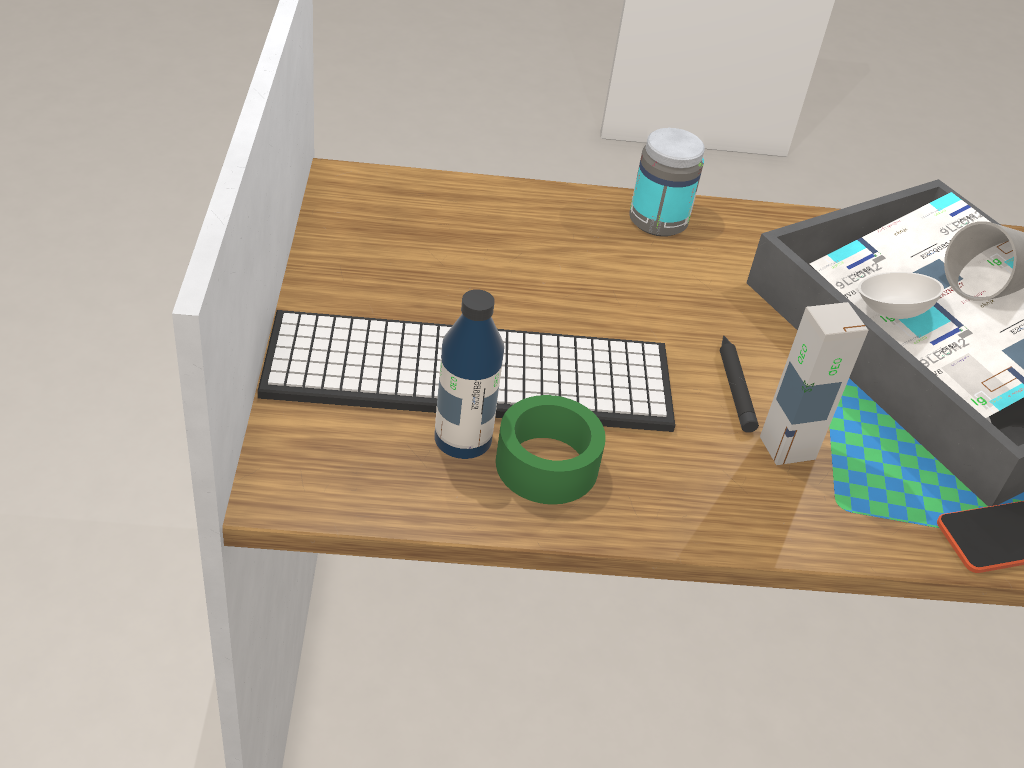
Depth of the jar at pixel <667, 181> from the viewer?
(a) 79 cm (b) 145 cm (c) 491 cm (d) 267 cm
b
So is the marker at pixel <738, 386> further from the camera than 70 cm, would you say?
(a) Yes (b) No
a
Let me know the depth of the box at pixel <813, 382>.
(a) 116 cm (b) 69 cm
a
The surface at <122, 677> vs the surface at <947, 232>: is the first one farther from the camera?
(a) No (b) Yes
b
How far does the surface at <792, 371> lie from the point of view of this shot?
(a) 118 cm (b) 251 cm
a
